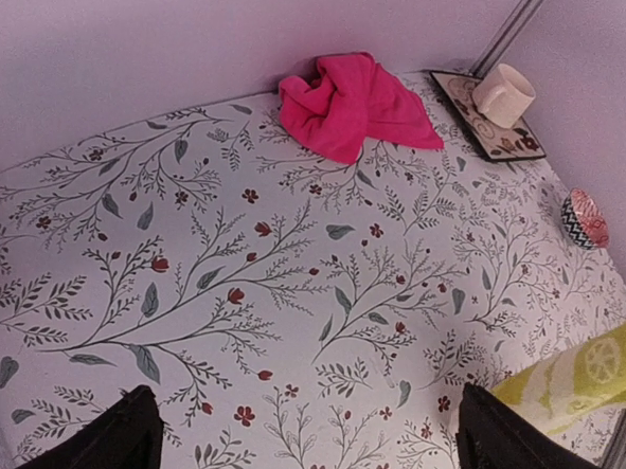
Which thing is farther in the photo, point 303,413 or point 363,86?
point 363,86

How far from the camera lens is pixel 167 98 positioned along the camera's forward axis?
364 mm

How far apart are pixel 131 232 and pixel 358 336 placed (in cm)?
23.4

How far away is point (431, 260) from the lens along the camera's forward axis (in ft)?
1.319

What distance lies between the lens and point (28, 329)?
23.4 centimetres

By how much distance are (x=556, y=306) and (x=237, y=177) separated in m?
0.472

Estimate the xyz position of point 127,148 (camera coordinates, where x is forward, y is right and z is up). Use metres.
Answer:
(0.344, -0.198, 0.091)

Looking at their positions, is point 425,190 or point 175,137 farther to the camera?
point 425,190

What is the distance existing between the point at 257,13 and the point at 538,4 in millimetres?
599

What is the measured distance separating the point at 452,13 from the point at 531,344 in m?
0.520

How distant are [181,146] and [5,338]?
264 mm

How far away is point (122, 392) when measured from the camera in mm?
243

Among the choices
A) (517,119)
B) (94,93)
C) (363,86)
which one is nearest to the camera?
(94,93)

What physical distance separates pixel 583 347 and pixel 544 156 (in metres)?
0.517

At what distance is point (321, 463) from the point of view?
26.5cm

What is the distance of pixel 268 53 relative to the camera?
0.390 meters

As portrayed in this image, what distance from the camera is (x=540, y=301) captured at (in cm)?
43.4

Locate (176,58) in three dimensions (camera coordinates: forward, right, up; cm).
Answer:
(32.2, -14.0, 18.0)

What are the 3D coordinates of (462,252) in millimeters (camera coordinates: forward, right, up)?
(424, 186, -23)

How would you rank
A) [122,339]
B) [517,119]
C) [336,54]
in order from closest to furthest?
[122,339]
[336,54]
[517,119]

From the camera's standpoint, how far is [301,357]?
305 millimetres

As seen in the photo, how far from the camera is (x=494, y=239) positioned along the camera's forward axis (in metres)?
0.456

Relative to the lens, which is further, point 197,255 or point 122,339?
point 197,255
